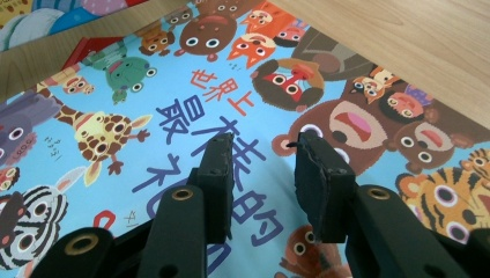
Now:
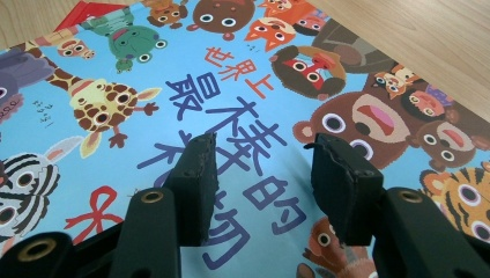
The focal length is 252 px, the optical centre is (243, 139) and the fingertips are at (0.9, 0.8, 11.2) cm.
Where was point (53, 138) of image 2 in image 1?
[62, 170]
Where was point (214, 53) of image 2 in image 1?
[199, 76]
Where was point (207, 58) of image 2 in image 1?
[192, 81]
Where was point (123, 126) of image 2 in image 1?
[119, 154]
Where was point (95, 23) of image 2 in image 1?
[94, 59]
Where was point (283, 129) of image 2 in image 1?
[263, 144]
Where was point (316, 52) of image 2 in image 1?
[295, 64]
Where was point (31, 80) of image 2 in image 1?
[42, 119]
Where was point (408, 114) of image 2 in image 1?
[386, 117]
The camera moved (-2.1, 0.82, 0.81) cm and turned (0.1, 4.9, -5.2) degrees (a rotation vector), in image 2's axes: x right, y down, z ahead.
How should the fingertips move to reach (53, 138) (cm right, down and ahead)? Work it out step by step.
Same point in image 1: (62, 170)
Lens distortion: small
Without the rotation = (62, 170) rotated by (-0.1, -4.9, 5.2) degrees = (25, 154)
Parallax in x = 25 − 53 = -28 px
Pixels from centre = 25 − 243 = -218 px
Depth = (focal length × move right − pixels from centre × move ahead) / parallax = (252 × (-2.1) − (-218) × 0.81) / (-28) = (-529.2 − (-176.58)) / (-28) = -352.62 / (-28) = 12.6 cm
Right of the camera = (x − centre x) × depth / focal length = (53 − 243) × 12.6 / 252 = -9.5 cm
Down from the camera = (y − centre y) × depth / focal length = (138 − 139) × 12.6 / 252 = 0.0 cm
From the fingertips = (right, down, depth) − fingertips = (-9.5, 0.0, 12.6) − (0.9, 0.8, 11.2) = (-10.4, -0.8, 1.4) cm
Would the fingertips close on that exact spot? no
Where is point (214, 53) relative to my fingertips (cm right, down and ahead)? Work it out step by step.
Same point in image 1: (199, 76)
Lens distortion: small
Without the rotation = (199, 76) rotated by (-0.1, -4.9, 5.2) degrees = (182, 71)
Parallax in x = 182 − 214 = -32 px
Pixels from centre = 182 − 243 = -61 px
Depth = (focal length × move right − pixels from centre × move ahead) / parallax = (252 × (-2.1) − (-61) × 0.81) / (-32) = (-529.2 − (-49.41)) / (-32) = -479.79 / (-32) = 15.0 cm
Right of the camera = (x − centre x) × depth / focal length = (214 − 243) × 15.0 / 252 = -1.7 cm
Down from the camera = (y − centre y) × depth / focal length = (53 − 139) × 15.0 / 252 = -5.1 cm
From the fingertips = (right, down, depth) − fingertips = (-1.7, -5.1, 15.0) − (0.9, 0.8, 11.2) = (-2.6, -5.9, 3.8) cm
Would the fingertips close on that exact spot? no
